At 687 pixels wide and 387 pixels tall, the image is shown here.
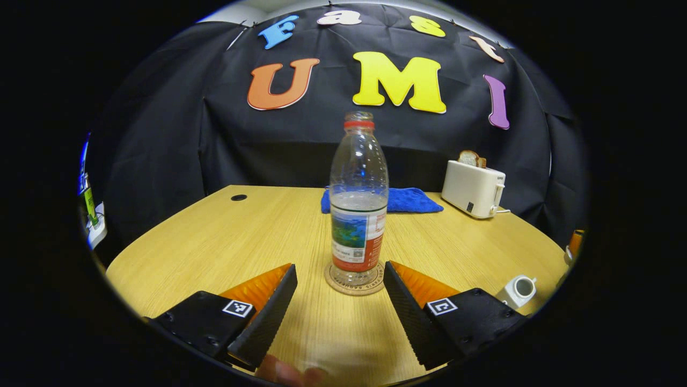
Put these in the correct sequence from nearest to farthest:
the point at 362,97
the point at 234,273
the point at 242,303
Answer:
the point at 242,303
the point at 234,273
the point at 362,97

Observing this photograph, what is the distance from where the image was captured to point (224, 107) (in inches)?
19.12

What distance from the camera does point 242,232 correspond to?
0.285 m

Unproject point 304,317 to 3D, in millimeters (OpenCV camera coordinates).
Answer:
(-40, 144, 135)

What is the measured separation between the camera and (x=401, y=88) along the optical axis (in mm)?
436

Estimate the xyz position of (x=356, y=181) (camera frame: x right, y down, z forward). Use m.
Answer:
(0.012, -0.016, 0.150)

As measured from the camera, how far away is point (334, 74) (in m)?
0.452

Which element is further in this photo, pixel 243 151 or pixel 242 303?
pixel 243 151

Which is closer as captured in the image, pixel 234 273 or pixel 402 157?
pixel 234 273

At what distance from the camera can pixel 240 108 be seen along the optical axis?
49.5 centimetres

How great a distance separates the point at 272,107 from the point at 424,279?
66.5cm

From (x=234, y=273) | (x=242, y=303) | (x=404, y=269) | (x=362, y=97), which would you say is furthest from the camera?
(x=362, y=97)

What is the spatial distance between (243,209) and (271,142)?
293mm

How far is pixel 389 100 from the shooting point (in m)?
0.457

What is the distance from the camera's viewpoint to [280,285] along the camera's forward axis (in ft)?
0.333

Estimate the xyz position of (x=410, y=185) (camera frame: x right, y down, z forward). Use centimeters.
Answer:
(23.7, -4.6, 56.3)

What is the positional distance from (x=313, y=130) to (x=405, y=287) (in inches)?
21.40

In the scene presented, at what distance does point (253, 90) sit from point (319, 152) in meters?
0.418

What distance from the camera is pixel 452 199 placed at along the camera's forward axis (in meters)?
0.452

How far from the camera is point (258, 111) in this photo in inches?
19.74

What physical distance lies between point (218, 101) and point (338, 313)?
0.867 m

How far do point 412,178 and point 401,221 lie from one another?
25.4 cm

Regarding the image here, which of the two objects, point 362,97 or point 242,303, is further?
point 362,97
